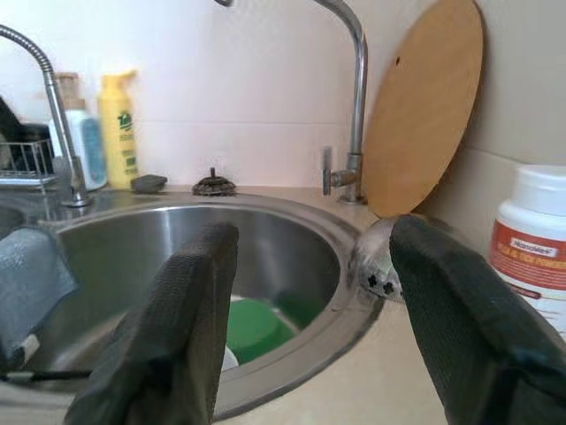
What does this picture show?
It shows a kitchen counter with a metal sink, faucets, bottles and a wooden board leaning on a tiled wall, seen past two dark gripper fingers.
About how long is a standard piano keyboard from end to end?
About 1.2 metres
Please compare the point at column 255, row 328 and pixel column 393, row 329 and say which is nearer to the camera. Reply in plain English.
The nearer to the camera, of the point at column 255, row 328 and pixel column 393, row 329, is pixel column 393, row 329.
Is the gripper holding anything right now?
No, the gripper's fingers are open and nothing is held between them.
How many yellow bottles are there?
There is one yellow bottle.
